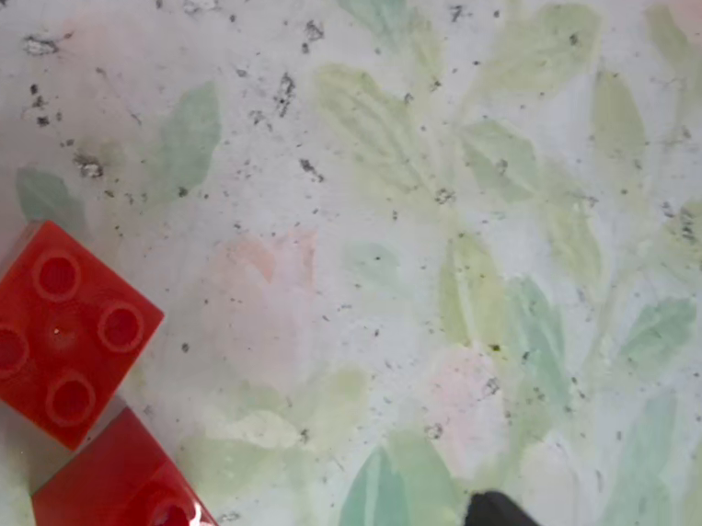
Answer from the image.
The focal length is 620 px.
- Tell me the distance from the viewpoint to point (246,152).
- 6.9 inches.
- What distance is there between point (639,283) and point (567,474)?
- 2.8 inches.
- In terms of depth, which comes first from the camera: point (639,283) or point (95,411)?
- Point (95,411).
- Estimate the distance from the camera to point (76,295).
- 4.7 inches.
- Next: depth of point (605,381) minus depth of point (60,165).
- 4.3 inches.
- Quick one: depth of point (567,474)?
- 9.7 inches.
